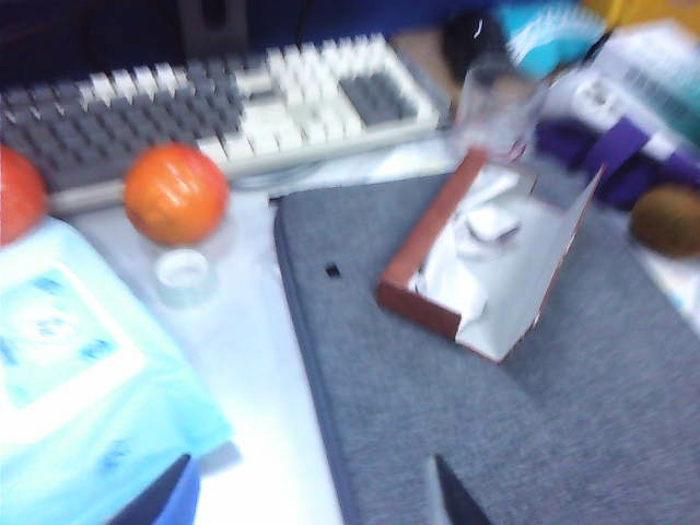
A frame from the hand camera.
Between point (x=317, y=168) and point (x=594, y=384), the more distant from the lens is point (x=317, y=168).
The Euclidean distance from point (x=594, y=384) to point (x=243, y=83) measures 40.5 centimetres.
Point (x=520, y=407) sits 31.0 centimetres from the camera.
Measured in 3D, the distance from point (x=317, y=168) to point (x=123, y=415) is 29.0 centimetres.
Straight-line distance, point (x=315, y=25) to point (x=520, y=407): 47.9 centimetres.
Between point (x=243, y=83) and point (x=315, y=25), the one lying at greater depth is point (x=315, y=25).
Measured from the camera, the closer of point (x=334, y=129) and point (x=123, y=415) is point (x=123, y=415).
